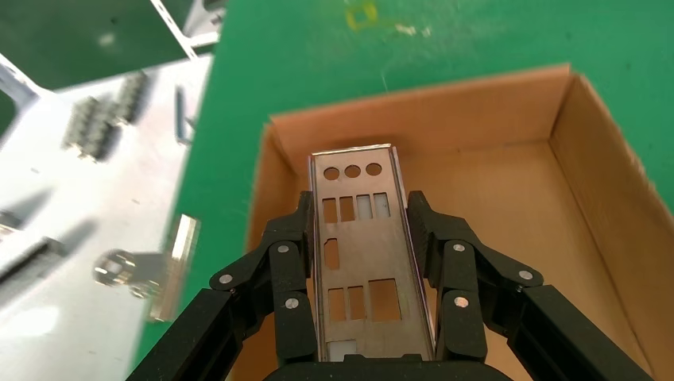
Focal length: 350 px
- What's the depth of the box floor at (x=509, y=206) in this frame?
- approximately 20.4 centimetres
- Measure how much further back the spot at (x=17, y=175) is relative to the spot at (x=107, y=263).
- approximately 28.0 centimetres
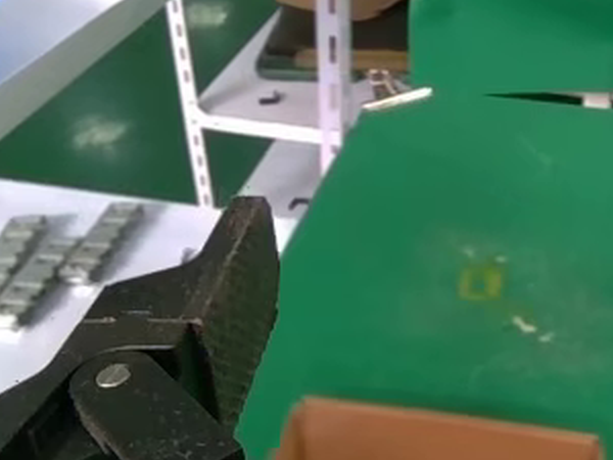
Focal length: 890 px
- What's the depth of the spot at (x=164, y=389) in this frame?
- approximately 10.9 centimetres
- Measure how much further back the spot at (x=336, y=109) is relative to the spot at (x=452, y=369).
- approximately 26.4 centimetres
